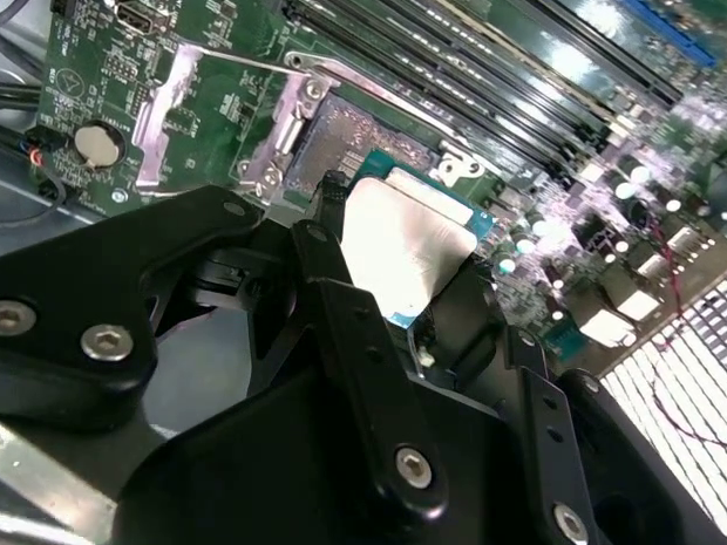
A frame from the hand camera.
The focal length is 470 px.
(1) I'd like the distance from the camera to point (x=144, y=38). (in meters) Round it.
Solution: Approx. 0.19 m
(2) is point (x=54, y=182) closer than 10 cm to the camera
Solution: No
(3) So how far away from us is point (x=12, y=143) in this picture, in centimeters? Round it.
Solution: Approx. 24 cm
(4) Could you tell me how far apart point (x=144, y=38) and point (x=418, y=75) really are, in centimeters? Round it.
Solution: Approx. 12 cm
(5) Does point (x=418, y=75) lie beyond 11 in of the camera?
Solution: No
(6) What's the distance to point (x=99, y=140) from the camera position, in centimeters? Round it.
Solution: Approx. 21 cm
